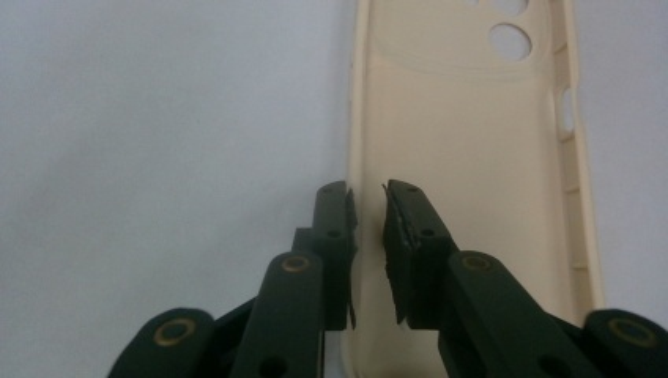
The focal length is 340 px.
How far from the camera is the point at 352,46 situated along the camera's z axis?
0.417 ft

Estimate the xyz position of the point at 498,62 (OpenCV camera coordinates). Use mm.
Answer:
(63, -49, 131)

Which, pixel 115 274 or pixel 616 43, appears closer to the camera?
pixel 115 274

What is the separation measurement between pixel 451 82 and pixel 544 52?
0.043 m

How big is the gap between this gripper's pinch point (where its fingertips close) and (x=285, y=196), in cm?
2.6

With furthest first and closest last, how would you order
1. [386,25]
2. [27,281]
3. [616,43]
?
[616,43], [386,25], [27,281]

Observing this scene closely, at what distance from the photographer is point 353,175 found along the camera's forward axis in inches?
4.14

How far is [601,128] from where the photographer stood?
13.7 centimetres

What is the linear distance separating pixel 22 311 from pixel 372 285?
10.1 cm

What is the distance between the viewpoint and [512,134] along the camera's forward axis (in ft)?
0.407

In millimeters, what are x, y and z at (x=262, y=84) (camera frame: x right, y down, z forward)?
(-26, -37, 121)

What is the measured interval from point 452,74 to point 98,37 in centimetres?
12.6

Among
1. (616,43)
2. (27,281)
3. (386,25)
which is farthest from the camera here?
(616,43)

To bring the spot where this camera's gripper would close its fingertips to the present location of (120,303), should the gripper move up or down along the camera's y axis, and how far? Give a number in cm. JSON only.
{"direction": "down", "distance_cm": 2.6}

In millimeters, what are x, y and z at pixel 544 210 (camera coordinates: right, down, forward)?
(73, 7, 118)

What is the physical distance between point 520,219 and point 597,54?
8.8 cm

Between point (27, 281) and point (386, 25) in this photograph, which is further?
point (386, 25)

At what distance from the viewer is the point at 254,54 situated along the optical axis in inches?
4.84

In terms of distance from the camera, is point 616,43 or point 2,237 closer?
point 2,237

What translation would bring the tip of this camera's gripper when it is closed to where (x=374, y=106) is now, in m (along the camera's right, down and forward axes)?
(0.004, -0.036, 0.005)

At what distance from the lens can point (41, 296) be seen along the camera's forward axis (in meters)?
0.098

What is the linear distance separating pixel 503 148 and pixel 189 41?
0.387ft

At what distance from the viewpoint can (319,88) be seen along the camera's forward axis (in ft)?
0.405

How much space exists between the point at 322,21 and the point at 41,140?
0.103 meters

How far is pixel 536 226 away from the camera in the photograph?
116mm

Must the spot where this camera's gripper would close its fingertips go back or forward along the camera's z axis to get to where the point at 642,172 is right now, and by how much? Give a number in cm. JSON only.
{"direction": "forward", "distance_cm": 2.2}

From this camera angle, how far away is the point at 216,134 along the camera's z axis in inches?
4.53
